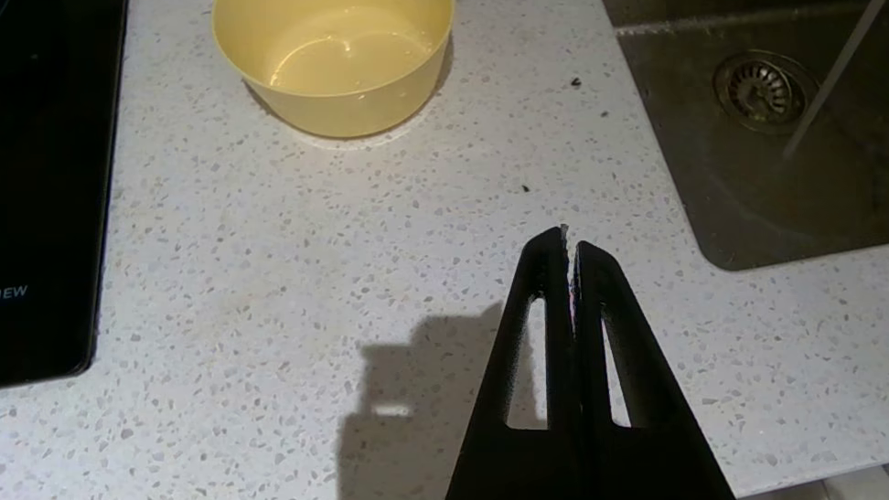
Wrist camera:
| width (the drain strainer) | 99 millimetres |
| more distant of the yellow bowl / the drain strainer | the drain strainer |
